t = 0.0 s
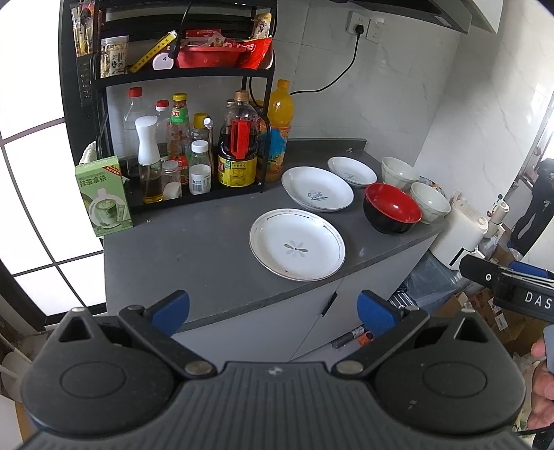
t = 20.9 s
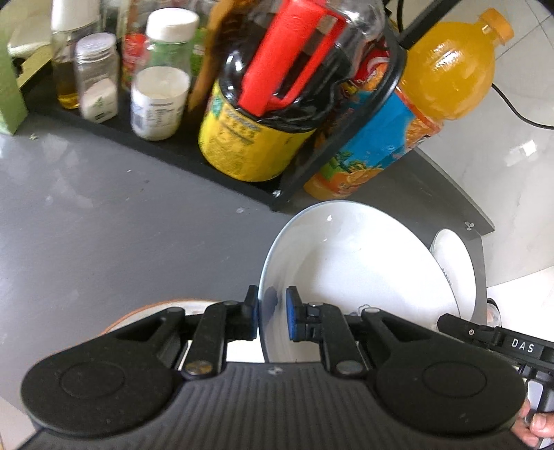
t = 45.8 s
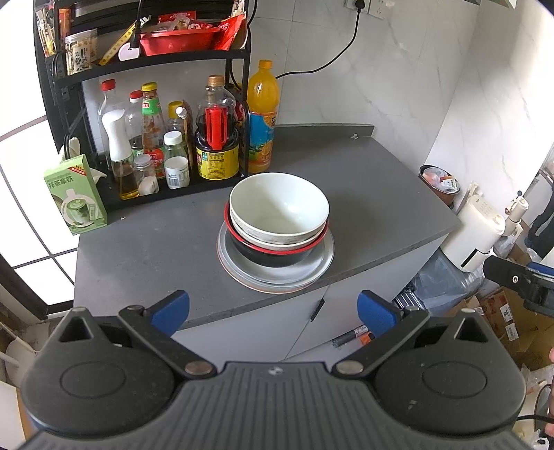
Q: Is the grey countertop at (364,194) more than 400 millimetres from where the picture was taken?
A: yes
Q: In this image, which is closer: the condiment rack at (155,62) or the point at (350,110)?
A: condiment rack at (155,62)
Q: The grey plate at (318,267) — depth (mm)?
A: 430
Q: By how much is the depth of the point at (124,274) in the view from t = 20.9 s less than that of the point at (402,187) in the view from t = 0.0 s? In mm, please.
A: 611
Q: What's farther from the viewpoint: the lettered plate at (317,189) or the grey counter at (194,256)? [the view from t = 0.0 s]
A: lettered plate
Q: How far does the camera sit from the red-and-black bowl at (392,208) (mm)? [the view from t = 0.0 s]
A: 692
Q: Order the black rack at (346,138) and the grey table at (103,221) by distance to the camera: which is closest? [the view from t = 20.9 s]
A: black rack
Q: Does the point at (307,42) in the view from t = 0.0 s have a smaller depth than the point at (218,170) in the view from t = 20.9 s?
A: no
